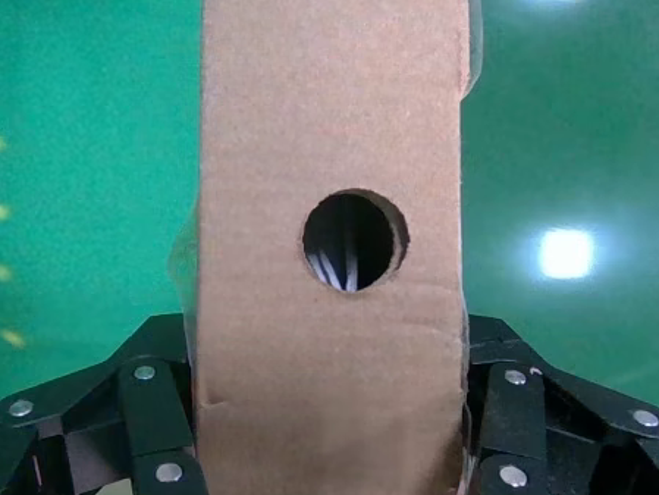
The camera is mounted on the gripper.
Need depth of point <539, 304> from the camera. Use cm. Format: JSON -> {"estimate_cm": 65.3}
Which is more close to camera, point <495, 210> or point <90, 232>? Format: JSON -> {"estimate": "point <90, 232>"}
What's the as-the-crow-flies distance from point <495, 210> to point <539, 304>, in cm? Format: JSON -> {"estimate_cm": 10.4}
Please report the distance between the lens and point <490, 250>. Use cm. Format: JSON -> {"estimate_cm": 64.6}
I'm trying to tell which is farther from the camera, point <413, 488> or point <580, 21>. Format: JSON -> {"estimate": "point <580, 21>"}
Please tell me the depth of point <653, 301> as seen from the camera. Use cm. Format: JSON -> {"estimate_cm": 69.3}
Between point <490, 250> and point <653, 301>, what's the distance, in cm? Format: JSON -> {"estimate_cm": 19.5}
